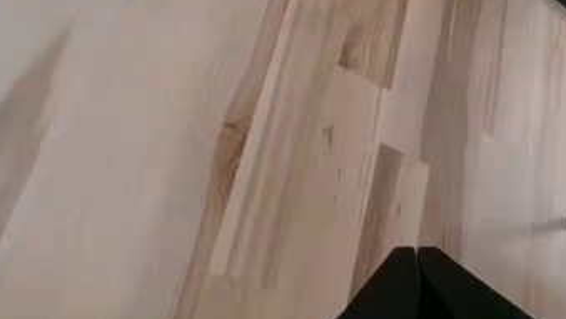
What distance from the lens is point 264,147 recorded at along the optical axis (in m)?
0.330

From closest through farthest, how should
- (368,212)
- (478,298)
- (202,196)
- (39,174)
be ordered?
(478,298) → (39,174) → (202,196) → (368,212)

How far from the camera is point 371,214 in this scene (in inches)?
13.77

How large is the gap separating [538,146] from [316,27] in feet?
0.726

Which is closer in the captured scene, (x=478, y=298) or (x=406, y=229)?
(x=478, y=298)

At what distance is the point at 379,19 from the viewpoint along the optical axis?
0.393 metres

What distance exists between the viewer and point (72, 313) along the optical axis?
0.879ft

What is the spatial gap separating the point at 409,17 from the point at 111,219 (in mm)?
258

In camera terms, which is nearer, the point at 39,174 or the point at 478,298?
the point at 478,298

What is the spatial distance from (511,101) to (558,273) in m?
0.149

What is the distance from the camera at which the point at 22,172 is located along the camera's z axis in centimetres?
27.4

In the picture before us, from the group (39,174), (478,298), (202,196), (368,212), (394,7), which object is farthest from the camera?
(394,7)

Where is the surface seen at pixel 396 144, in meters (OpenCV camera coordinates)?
(0.080, -0.010, 0.372)

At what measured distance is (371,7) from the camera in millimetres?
392

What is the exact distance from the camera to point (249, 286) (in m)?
0.306

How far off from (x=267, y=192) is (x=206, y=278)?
61 mm

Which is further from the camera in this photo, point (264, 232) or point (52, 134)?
point (264, 232)

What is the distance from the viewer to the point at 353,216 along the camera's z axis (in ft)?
1.129

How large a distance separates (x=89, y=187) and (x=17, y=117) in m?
0.046

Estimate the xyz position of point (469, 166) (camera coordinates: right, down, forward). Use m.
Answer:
(0.143, 0.005, 0.397)

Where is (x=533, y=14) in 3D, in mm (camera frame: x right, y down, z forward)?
(232, -136, 476)

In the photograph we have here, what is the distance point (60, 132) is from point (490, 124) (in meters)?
0.304

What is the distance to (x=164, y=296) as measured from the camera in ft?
0.938
